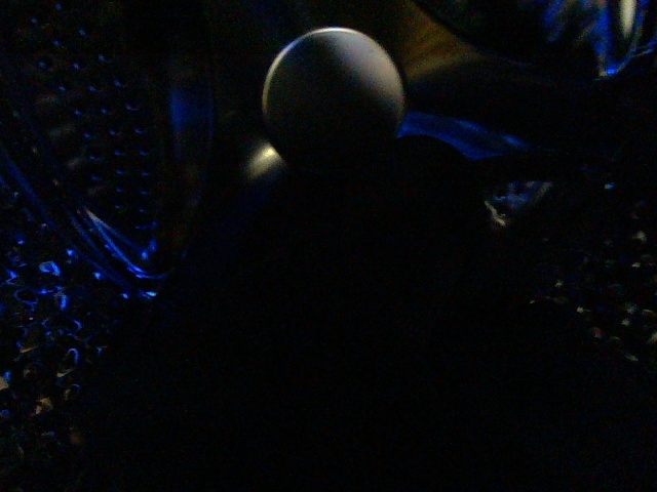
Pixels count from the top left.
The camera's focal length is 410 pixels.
So how far away from us is the point at x=111, y=41 in this picture (centimeters)? Tell me briefly. -> Maybe 28.5 cm.
what is distance of the point at x=26, y=146 to the camera
Report lengths in centimeters. Tell me briefly. -> Around 31.2 cm.
How far from the camera would you say the point at x=369, y=123 is (centimeters)? Tell me briefly. -> Roughly 30.6 cm.
Guess how far the point at x=589, y=180 is from the lens. Report lengths in centimeters. Tell me briefly. -> Looks like 35.9 cm.
Tell me the distance from the viewpoint to the point at x=600, y=28. Report lengths in centimeters. Tell me briefly. -> Somewhere near 29.4 cm.
